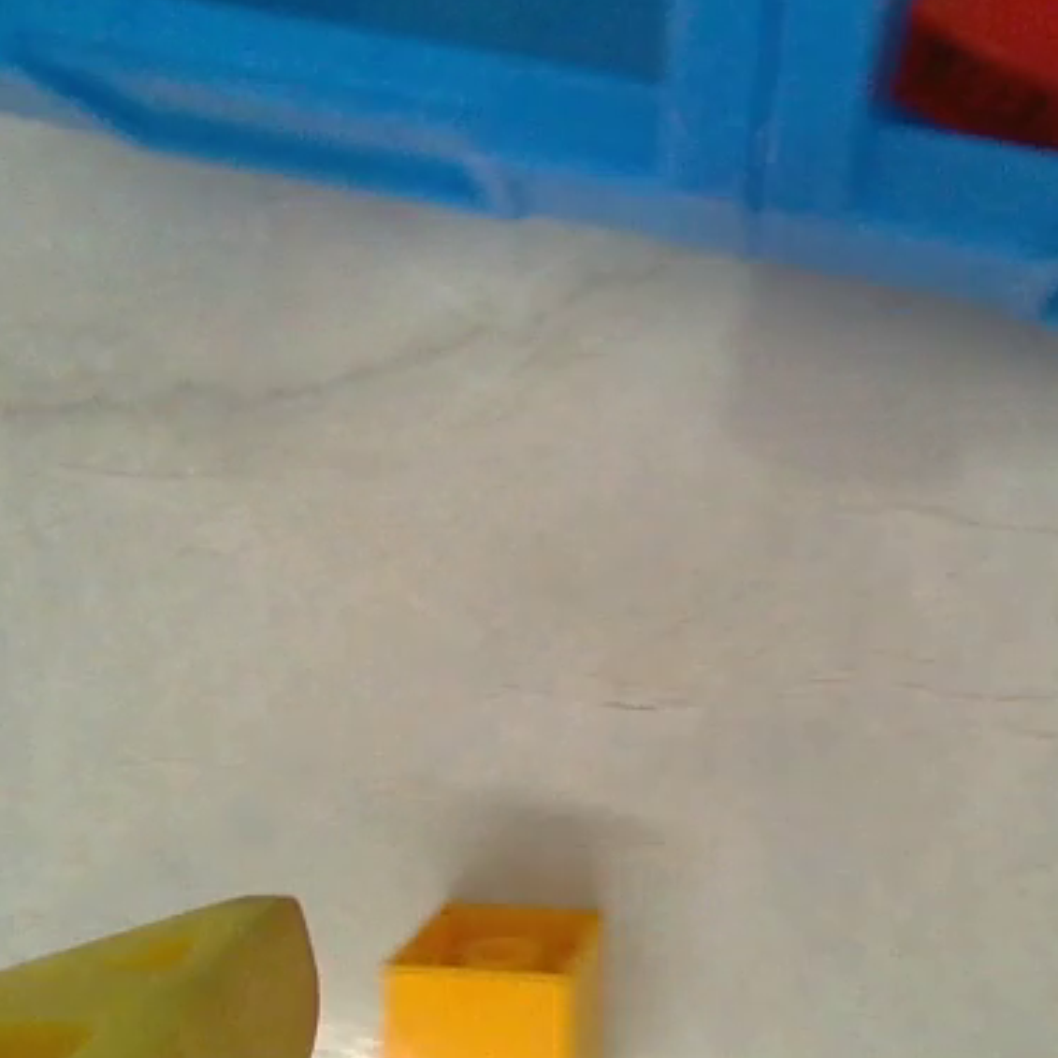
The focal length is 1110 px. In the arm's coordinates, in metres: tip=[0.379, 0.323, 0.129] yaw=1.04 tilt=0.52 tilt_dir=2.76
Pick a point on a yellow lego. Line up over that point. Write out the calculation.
Yellow lego: pixel (492, 994)
Where the gripper would land: (739, 758)
Gap right in the picture ~ -0.039 m
Gap up in the picture ~ -0.034 m
Picture right, in the arm's axes = (cos(yaw), sin(yaw)) = (cos(1.04), sin(1.04)) = (0.506, 0.862)
Picture up, in the arm's axes = (-sin(yaw), cos(yaw)) = (-0.862, 0.506)
Move = gap right * picture right + gap up * picture up = -0.039 * (0.506, 0.862) + (-0.034) * (-0.862, 0.506) = (0.010, -0.051) m
Target = tip + move = (0.379, 0.323) + (0.010, -0.051) = (0.389, 0.272) m
Distance to move = sqrt(0.010**2 + (-0.051)**2) = 0.052 m
Lined up already (within 0.02 m)? 0.052 >= 0.02, so no
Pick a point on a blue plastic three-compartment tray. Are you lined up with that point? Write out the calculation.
Blue plastic three-compartment tray: pixel (641, 43)
Where the gripper would land: (739, 758)
Gap right in the picture ~ -0.016 m
Gap up in the picture ~ 0.132 m
Picture right, in the arm's axes = (cos(yaw), sin(yaw)) = (cos(1.04), sin(1.04)) = (0.506, 0.862)
Picture up, in the arm's axes = (-sin(yaw), cos(yaw)) = (-0.862, 0.506)
Move = gap right * picture right + gap up * picture up = -0.016 * (0.506, 0.862) + 0.132 * (-0.862, 0.506) = (-0.122, 0.053) m
Target = tip + move = (0.379, 0.323) + (-0.122, 0.053) = (0.257, 0.376) m
Distance to move = sqrt((-0.122)**2 + 0.053**2) = 0.133 m
Lined up (within 0.02 m)? 0.133 >= 0.02, so no
